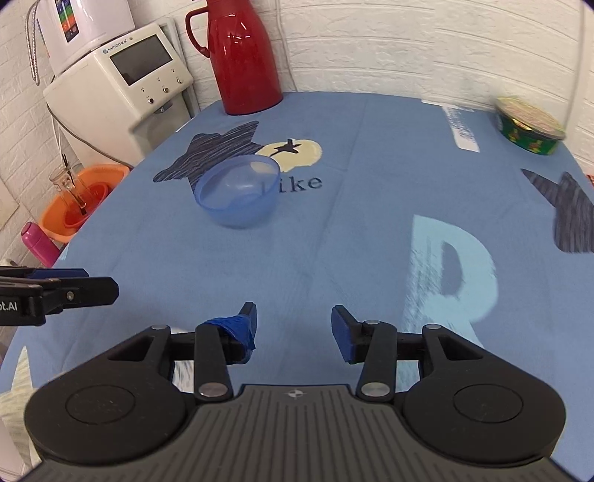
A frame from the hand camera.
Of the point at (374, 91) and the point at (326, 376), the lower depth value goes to the point at (326, 376).
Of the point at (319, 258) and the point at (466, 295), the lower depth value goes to the point at (466, 295).
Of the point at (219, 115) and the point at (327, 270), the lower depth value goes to the point at (327, 270).
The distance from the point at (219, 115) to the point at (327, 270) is 48 cm.
